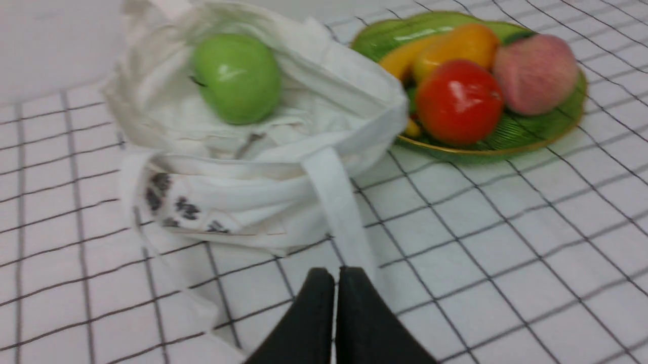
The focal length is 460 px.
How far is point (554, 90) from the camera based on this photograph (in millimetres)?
437

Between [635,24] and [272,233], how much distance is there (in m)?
0.613

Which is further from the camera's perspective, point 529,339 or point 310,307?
point 529,339

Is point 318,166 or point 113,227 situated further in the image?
point 113,227

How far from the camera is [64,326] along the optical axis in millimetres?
321

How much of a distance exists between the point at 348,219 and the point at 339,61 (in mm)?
141

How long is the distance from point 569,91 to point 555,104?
0.059 ft

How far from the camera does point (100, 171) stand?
0.431 metres

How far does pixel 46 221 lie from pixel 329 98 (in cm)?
26.4

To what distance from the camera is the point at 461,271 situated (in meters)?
0.349

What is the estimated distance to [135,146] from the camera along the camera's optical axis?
33.4cm

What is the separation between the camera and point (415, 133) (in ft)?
1.428

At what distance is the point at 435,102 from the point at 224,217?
0.212m

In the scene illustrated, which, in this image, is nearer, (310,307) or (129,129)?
(310,307)

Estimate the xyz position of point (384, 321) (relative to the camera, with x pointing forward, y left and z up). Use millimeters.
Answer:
(87, -11, -25)

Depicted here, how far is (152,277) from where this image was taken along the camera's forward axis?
34.9 centimetres

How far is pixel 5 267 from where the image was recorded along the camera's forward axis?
35.7 centimetres

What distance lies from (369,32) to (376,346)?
0.519m

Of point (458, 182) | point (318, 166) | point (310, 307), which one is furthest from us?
point (458, 182)

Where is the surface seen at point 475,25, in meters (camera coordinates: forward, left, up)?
(0.480, -0.156, 0.170)

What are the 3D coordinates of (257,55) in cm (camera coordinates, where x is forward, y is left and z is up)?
(39.1, 5.8, 11.3)

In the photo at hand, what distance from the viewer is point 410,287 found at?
0.339 metres

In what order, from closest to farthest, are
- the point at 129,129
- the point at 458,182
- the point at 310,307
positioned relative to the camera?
1. the point at 310,307
2. the point at 129,129
3. the point at 458,182
